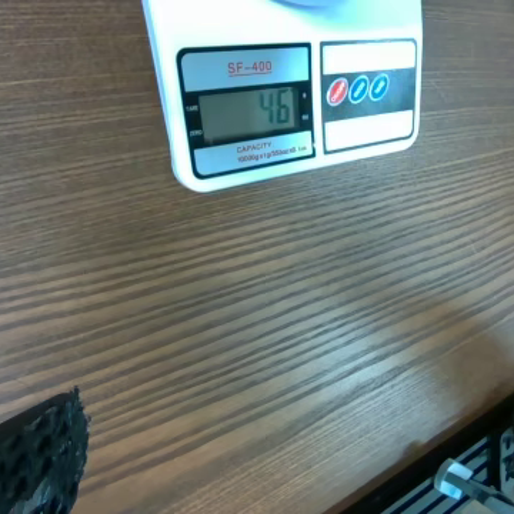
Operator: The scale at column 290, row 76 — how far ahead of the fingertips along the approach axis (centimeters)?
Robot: 16
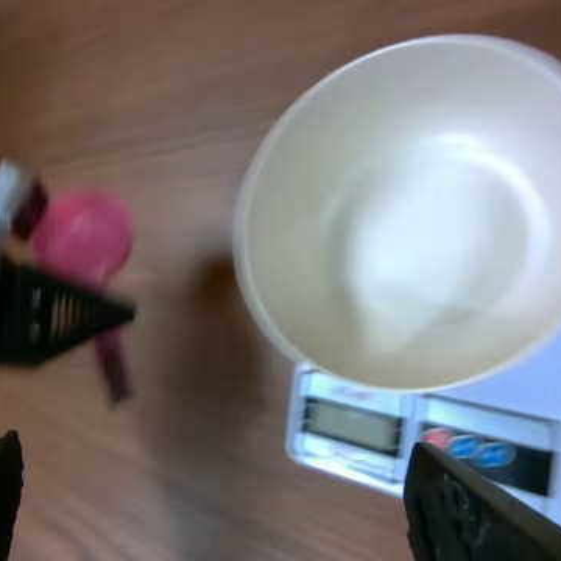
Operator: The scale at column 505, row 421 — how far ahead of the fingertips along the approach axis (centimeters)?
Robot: 14
